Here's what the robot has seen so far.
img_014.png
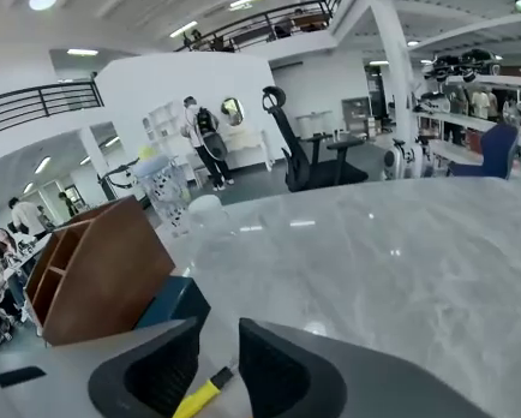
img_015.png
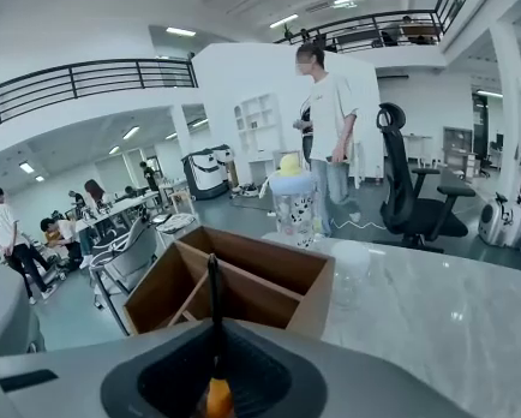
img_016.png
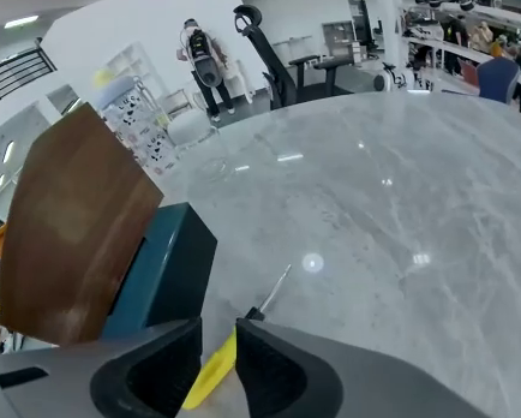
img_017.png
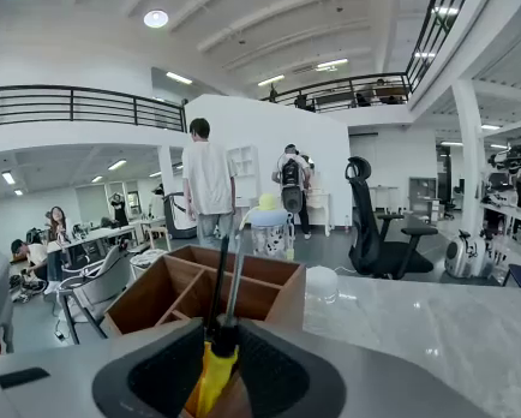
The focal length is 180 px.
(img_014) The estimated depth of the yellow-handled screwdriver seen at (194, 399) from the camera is 11 cm.
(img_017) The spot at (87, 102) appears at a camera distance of 236 cm.
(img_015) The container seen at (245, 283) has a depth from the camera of 15 cm.
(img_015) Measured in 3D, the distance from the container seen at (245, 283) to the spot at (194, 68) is 551 cm.
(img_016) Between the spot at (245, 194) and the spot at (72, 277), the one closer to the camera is the spot at (72, 277).
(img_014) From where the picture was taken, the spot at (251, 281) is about 27 cm away.
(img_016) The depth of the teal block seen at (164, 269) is 12 cm.
